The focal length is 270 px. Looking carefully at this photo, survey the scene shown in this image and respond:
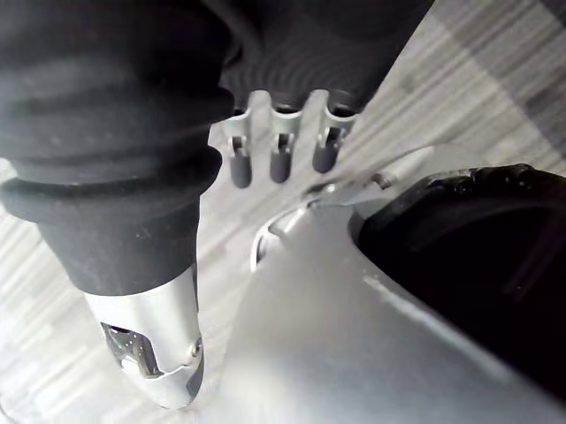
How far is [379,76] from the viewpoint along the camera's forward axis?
9.0 cm

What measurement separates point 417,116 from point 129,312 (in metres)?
0.605

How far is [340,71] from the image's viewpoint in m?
0.073

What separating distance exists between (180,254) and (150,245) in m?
0.011

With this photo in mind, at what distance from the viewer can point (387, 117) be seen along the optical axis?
0.544 m

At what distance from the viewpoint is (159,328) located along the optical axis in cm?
8.7

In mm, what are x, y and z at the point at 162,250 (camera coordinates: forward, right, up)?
(67, -28, -6)

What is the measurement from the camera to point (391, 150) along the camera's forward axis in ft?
1.788

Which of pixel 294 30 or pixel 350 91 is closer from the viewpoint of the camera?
pixel 294 30

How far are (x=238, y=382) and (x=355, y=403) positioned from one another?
0.187 ft

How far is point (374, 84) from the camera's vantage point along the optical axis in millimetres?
94

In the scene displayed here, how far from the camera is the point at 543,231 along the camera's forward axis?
0.477 ft

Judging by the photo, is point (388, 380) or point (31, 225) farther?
point (31, 225)

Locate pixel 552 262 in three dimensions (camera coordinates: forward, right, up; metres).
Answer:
(0.126, 0.133, -0.018)

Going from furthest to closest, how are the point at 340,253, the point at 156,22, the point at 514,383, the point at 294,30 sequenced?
the point at 340,253, the point at 514,383, the point at 294,30, the point at 156,22

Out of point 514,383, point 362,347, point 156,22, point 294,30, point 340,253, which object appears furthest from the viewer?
point 340,253

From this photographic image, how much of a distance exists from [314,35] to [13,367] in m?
1.273

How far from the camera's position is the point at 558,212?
0.152 metres

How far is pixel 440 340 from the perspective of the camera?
9.3 cm

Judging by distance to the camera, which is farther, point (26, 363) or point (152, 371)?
point (26, 363)

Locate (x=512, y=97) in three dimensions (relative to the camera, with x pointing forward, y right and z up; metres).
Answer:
(0.485, 0.436, 0.234)

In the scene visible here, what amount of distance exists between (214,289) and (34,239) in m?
0.592

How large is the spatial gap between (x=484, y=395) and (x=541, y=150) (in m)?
0.612
